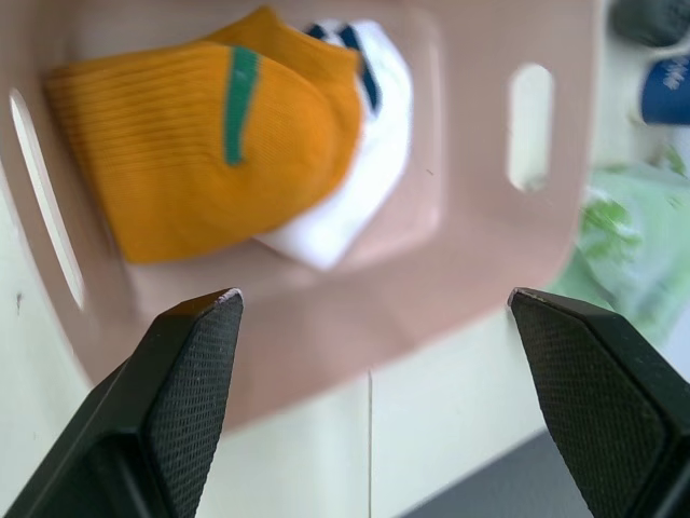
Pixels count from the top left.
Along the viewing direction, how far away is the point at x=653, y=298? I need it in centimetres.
36.6
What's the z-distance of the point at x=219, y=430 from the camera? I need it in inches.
3.4
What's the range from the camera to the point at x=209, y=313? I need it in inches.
3.1
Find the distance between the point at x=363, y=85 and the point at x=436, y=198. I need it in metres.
0.108
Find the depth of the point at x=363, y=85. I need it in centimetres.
20.9
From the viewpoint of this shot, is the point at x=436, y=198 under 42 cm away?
Yes
